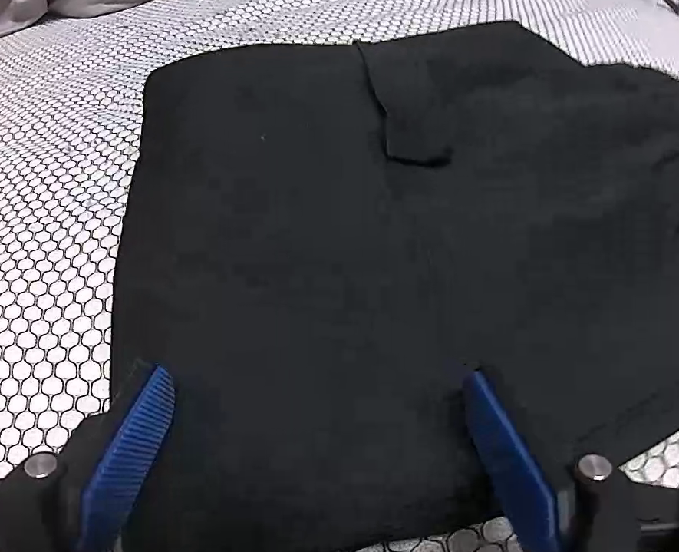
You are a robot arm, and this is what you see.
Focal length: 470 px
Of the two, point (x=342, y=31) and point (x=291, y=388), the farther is point (x=342, y=31).
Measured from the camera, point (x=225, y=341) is 14 centimeters away.
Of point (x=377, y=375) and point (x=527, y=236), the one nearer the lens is point (x=377, y=375).
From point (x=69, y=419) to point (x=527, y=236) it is 18 centimeters.
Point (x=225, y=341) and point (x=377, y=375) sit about 5 centimeters from each other.
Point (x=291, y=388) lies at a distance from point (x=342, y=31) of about 35 centimeters.
